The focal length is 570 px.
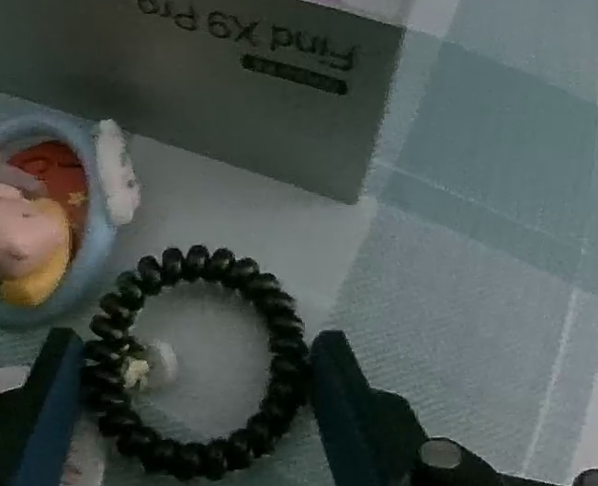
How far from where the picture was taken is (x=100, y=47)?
127 millimetres

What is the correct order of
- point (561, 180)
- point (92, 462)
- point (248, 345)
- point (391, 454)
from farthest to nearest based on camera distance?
1. point (561, 180)
2. point (248, 345)
3. point (92, 462)
4. point (391, 454)

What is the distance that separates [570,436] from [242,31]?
4.86 inches

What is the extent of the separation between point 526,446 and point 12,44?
0.172 m

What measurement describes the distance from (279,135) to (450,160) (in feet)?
0.181

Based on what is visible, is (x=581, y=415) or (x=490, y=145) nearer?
(x=581, y=415)

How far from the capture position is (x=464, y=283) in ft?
0.472

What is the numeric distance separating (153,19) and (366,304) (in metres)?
0.084

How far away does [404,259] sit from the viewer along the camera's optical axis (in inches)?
5.75

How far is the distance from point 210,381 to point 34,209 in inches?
2.23

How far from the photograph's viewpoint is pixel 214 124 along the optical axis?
0.141 m

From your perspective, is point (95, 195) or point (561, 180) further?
point (561, 180)

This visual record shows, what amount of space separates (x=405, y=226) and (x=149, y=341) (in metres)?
0.072

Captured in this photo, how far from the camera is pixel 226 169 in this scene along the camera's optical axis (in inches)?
6.09

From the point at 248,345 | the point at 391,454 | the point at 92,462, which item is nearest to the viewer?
the point at 391,454

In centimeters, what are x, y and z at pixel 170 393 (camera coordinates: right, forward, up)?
(-2.9, 12.6, -3.5)

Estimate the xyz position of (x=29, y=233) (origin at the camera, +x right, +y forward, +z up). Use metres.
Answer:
(-0.057, 0.111, 0.001)

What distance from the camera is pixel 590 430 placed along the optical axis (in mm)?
127

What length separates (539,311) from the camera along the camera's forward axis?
141 mm

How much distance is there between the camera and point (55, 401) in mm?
94

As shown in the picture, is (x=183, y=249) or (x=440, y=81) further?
(x=440, y=81)

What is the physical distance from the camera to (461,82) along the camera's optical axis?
6.92 inches

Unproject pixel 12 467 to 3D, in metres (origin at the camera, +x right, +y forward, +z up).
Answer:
(-0.041, 0.072, -0.034)
